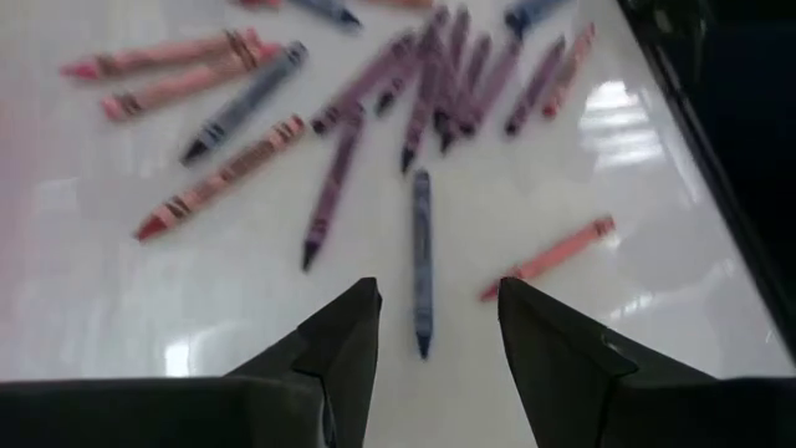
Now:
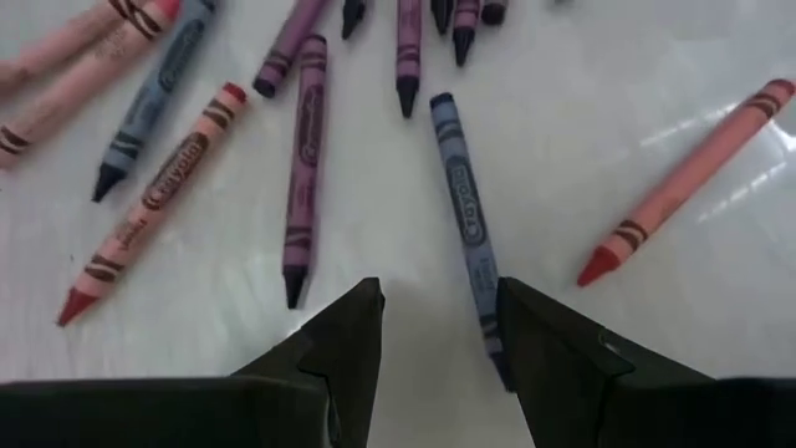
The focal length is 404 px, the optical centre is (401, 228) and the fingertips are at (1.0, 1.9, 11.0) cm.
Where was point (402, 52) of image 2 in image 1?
[409, 133]
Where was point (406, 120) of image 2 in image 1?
[402, 174]
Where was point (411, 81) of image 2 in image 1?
[409, 152]
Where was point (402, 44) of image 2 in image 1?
[410, 128]
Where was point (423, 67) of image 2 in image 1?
[419, 147]
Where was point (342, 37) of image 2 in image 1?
[374, 112]
